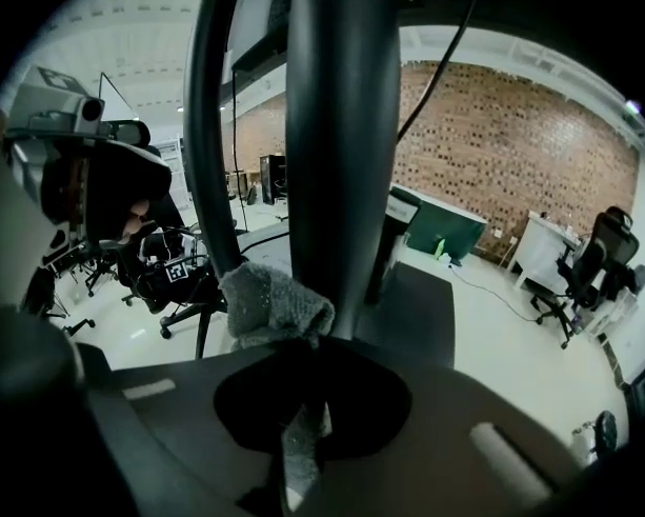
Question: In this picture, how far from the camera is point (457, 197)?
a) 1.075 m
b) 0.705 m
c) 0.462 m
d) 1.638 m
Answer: d) 1.638 m

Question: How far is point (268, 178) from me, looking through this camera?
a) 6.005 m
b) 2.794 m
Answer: b) 2.794 m

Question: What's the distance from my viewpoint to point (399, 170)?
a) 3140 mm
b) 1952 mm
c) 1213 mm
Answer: b) 1952 mm

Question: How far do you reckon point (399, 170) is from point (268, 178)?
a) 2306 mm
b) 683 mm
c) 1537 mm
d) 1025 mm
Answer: a) 2306 mm

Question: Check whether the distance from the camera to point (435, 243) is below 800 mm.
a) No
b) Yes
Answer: a) No

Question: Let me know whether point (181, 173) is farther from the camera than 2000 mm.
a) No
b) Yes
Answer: b) Yes

